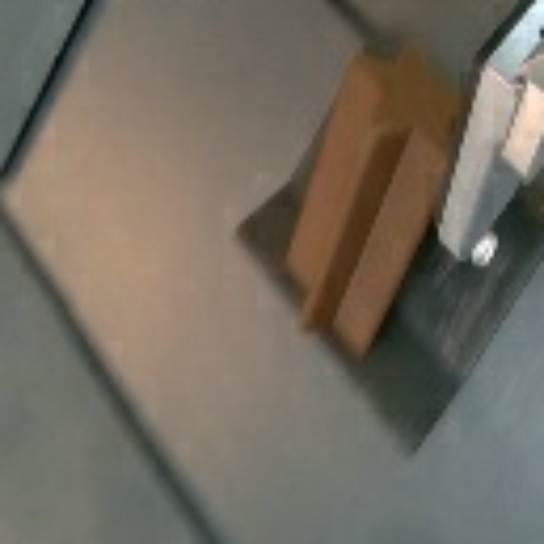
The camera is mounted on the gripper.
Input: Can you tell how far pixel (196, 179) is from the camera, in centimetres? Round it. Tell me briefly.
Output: The distance between the lens and pixel (196, 179) is 39 cm.
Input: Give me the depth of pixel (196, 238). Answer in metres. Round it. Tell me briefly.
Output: Pixel (196, 238) has a depth from the camera of 0.39 m.
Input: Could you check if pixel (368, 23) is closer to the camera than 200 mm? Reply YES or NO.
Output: NO
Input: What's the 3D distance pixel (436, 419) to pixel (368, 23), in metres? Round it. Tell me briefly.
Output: As the crow flies, pixel (436, 419) to pixel (368, 23) is 0.14 m.
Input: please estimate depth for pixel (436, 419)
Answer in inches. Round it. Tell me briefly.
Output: Relative to the camera, pixel (436, 419) sits at a depth of 12 in.
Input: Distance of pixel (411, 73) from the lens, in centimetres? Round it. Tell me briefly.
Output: Measured from the camera, pixel (411, 73) is 26 cm away.
